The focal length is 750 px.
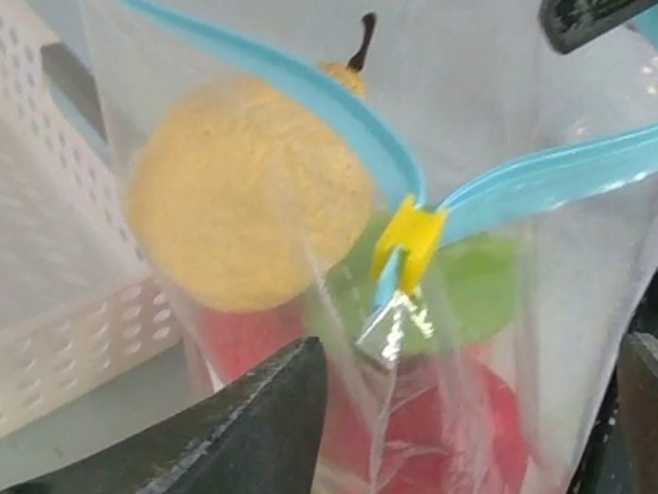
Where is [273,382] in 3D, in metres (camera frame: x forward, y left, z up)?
(0.119, 0.008, -0.021)

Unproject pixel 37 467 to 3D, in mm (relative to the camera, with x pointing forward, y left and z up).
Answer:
(346, 122, -95)

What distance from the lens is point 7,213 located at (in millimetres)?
425

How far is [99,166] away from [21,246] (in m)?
0.063

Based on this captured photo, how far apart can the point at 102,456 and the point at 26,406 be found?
274 millimetres

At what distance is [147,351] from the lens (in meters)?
0.377

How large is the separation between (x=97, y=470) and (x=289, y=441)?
4.4 centimetres

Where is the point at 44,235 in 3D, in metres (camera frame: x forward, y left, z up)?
(0.420, 0.143, 0.006)

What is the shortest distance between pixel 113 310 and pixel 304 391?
0.205 m

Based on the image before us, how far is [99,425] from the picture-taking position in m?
0.361

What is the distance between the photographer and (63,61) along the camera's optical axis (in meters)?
0.387

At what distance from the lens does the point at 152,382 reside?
14.89 inches

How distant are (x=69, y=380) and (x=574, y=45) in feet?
0.850

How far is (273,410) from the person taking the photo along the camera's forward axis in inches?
4.61

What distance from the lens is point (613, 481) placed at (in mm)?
374

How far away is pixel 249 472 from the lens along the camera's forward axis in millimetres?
106

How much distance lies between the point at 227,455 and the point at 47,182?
1.227 ft

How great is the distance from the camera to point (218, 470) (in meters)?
0.094
